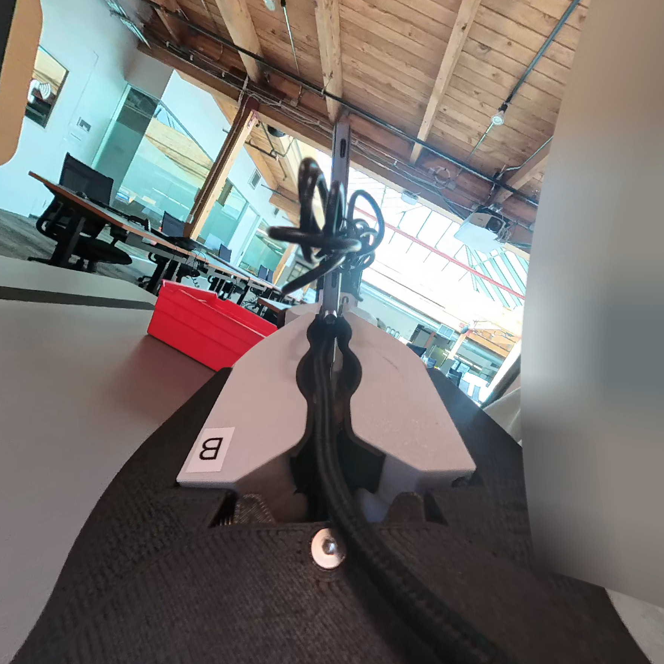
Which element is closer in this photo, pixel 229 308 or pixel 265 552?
pixel 265 552

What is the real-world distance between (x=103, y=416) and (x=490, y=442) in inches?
13.63

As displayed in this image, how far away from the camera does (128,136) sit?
4.688 metres

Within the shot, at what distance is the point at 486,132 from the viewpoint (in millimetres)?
3374

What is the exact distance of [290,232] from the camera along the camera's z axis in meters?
0.092

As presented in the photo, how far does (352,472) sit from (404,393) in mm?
25

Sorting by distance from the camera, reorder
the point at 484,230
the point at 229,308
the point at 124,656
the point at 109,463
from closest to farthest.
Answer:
1. the point at 124,656
2. the point at 109,463
3. the point at 229,308
4. the point at 484,230

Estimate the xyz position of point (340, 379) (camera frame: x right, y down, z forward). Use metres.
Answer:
(0.003, 0.018, 0.111)

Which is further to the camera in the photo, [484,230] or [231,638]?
[484,230]

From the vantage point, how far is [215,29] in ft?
13.610

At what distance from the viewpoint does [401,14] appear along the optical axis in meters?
2.723

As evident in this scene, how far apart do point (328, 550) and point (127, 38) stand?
660.0 centimetres

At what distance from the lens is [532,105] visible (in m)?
2.888

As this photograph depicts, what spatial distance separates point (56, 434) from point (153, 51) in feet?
20.821

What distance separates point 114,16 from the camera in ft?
13.385

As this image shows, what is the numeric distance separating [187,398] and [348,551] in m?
0.414

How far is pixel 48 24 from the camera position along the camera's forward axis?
355.0 centimetres

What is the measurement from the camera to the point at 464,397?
0.271 feet

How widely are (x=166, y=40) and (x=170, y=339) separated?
603.8 centimetres

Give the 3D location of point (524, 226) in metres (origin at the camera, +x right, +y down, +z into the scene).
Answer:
(2.602, -1.408, 4.121)

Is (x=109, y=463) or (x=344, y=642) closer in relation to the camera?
(x=344, y=642)

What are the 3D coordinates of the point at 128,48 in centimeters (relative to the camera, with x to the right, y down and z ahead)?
(-287.7, -400.7, 443.1)

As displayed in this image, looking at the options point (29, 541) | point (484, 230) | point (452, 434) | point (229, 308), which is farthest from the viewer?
point (484, 230)
